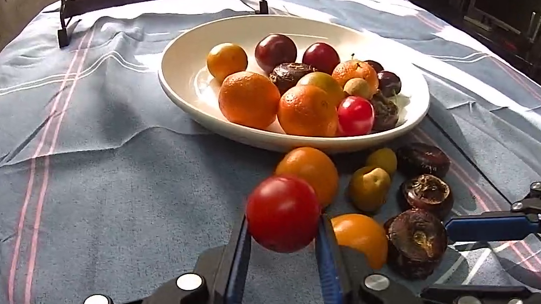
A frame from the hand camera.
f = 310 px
The red tomato-like fruit located at 283,209 measures 3 cm across.
Ranking the red tomato-like fruit located at 283,209 and the white plate located at 186,79 by depth, the farther comes out as the white plate.
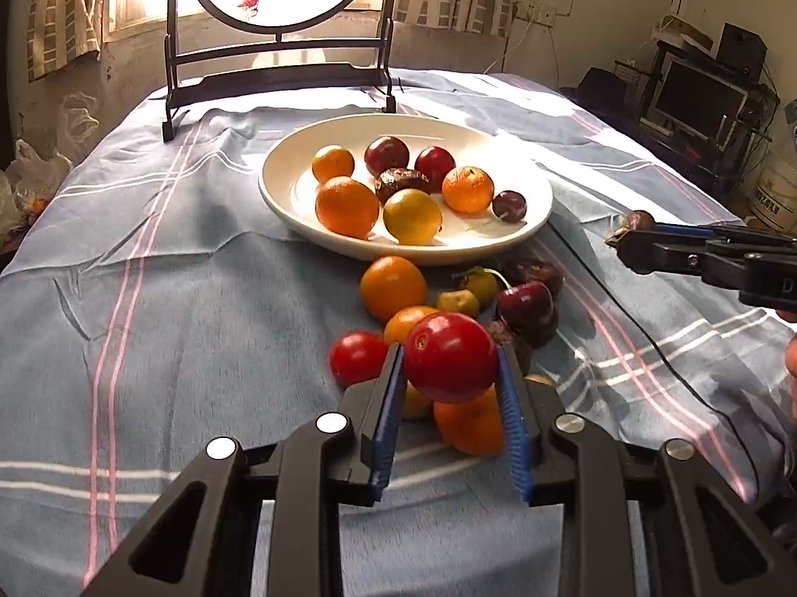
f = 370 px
The red tomato located at 448,352 measures 3 cm across.
Ranking the white plate located at 289,185 and the red tomato located at 448,352 by depth, the farther comes out as the white plate.
